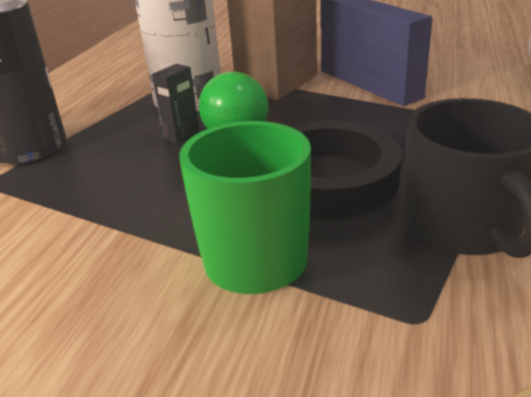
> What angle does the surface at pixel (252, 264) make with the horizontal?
86°
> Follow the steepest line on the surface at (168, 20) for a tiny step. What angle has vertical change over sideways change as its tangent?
90°
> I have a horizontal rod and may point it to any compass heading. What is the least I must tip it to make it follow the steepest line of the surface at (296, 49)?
90°
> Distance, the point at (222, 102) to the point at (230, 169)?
12cm
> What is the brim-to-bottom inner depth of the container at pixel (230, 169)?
7cm
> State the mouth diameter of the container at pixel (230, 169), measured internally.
6cm
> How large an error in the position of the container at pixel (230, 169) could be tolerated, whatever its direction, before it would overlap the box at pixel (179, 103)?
14cm
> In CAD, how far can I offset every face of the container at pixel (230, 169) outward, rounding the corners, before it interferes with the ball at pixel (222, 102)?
11cm
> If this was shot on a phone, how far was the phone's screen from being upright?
33°
